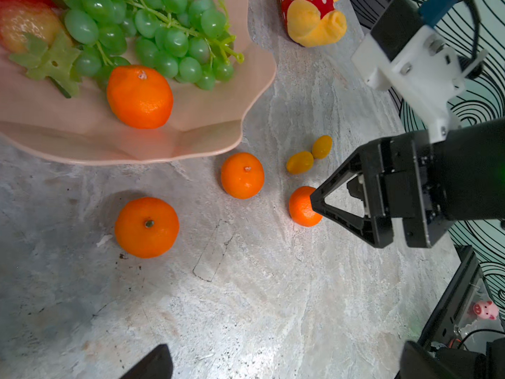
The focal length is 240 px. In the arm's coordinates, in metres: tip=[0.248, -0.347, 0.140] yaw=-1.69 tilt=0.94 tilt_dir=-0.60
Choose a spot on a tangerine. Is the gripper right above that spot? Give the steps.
Tangerine: at (146, 227)
Going straight down, the gripper lands at: (199, 329)
Offset right in the picture ≈ -0.051 m
Offset up in the picture ≈ 0.065 m
Picture right, in the arm's axes = (cos(yaw), sin(yaw)) = (cos(-1.69), sin(-1.69)) = (-0.119, -0.993)
Picture up, in the arm's axes = (-sin(yaw), cos(yaw)) = (0.993, -0.119)
Move = offset right × picture right + offset up × picture up = -0.051 × (-0.119, -0.993) + 0.065 × (0.993, -0.119) = (0.071, 0.043) m
Goal = tip + move = (0.248, -0.347) + (0.071, 0.043) = (0.319, -0.304) m
Distance to move = √(0.071² + 0.043²) = 0.083 m
Lined up (within 0.02 m)? 0.083 ≥ 0.02, so no
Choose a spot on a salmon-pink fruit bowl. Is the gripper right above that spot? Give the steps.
Salmon-pink fruit bowl: at (65, 130)
Going straight down, the gripper lands at: (199, 329)
Offset right in the picture ≈ -0.105 m
Offset up in the picture ≈ 0.116 m
Picture right, in the arm's axes = (cos(yaw), sin(yaw)) = (cos(-1.69), sin(-1.69)) = (-0.119, -0.993)
Picture up, in the arm's axes = (-sin(yaw), cos(yaw)) = (0.993, -0.119)
Move = offset right × picture right + offset up × picture up = -0.105 × (-0.119, -0.993) + 0.116 × (0.993, -0.119) = (0.128, 0.090) m
Goal = tip + move = (0.248, -0.347) + (0.128, 0.090) = (0.376, -0.257) m
Distance to move = √(0.128² + 0.090²) = 0.156 m
Lined up (within 0.02 m)? 0.156 ≥ 0.02, so no
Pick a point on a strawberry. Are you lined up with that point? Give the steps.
Strawberry: at (15, 16)
Going straight down, the gripper lands at: (199, 329)
Offset right in the picture ≈ -0.140 m
Offset up in the picture ≈ 0.176 m
Picture right, in the arm's axes = (cos(yaw), sin(yaw)) = (cos(-1.69), sin(-1.69)) = (-0.119, -0.993)
Picture up, in the arm's axes = (-sin(yaw), cos(yaw)) = (0.993, -0.119)
Move = offset right × picture right + offset up × picture up = -0.140 × (-0.119, -0.993) + 0.176 × (0.993, -0.119) = (0.191, 0.118) m
Goal = tip + move = (0.248, -0.347) + (0.191, 0.118) = (0.439, -0.229) m
Distance to move = √(0.191² + 0.118²) = 0.225 m
Lined up (within 0.02 m)? 0.225 ≥ 0.02, so no
